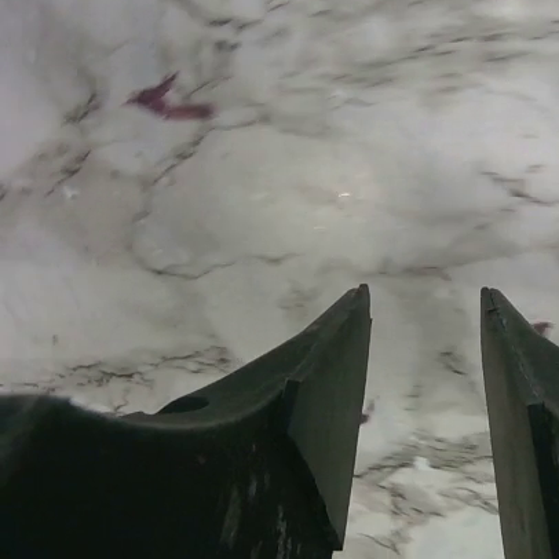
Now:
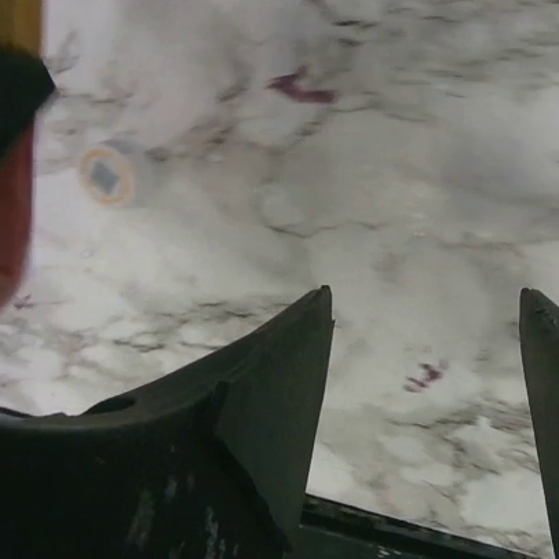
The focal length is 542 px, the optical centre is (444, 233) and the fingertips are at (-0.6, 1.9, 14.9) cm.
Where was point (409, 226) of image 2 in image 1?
[318, 256]
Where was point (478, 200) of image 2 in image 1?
[394, 221]
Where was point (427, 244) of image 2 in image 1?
[341, 275]
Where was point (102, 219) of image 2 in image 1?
out of view
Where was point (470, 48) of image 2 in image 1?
[370, 48]
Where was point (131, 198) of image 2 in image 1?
out of view
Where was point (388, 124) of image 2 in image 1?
[282, 141]
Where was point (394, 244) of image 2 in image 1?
[302, 278]
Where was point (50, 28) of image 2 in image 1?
out of view
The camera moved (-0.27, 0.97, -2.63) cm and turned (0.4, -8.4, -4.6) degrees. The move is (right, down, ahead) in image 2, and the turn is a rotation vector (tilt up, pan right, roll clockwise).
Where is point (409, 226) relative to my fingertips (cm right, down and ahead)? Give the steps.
Match in image 1: (318, 256)
Lens distortion: small
With the camera's turn undone = (318, 256) rotated by (-0.4, 8.4, 4.6) degrees = (398, 252)
Parallax in y = 252 - 226 = 26 px
Pixels from centre = 252 - 233 = 19 px
Depth = (focal length × move down - pixels from centre × move ahead) / parallax = (542 × 0.97 - 19 × (-2.63)) / 26 = (525.74 - (-49.97)) / 26 = 575.71 / 26 = 22.1 cm
Right of the camera = (x - centre x) × depth / focal length = (409 - 444) × 22.1 / 542 = -1.4 cm
Down from the camera = (y - centre y) × depth / focal length = (226 - 233) × 22.1 / 542 = -0.3 cm
From the fingertips = (right, down, depth) - fingertips = (-1.4, -0.3, 22.1) - (-0.6, 1.9, 14.9) = (-0.8, -2.2, 7.2) cm
Would the fingertips close on that exact spot? no
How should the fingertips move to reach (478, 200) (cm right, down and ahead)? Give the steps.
Match in image 1: (394, 221)
Lens distortion: small
With the camera's turn undone = (394, 221) rotated by (-0.4, 8.4, 4.6) degrees = (475, 224)
Parallax in y = 224 - 200 = 24 px
Pixels from centre = 224 - 233 = -9 px
Depth = (focal length × move down - pixels from centre × move ahead) / parallax = (542 × 0.97 - (-9) × (-2.63)) / 24 = (525.74 - 23.67) / 24 = 502.07 / 24 = 20.9 cm
Right of the camera = (x - centre x) × depth / focal length = (478 - 444) × 20.9 / 542 = 1.3 cm
Down from the camera = (y - centre y) × depth / focal length = (200 - 233) × 20.9 / 542 = -1.3 cm
From the fingertips = (right, down, depth) - fingertips = (1.3, -1.3, 20.9) - (-0.6, 1.9, 14.9) = (1.9, -3.2, 6.0) cm
Would the fingertips close on that exact spot? no
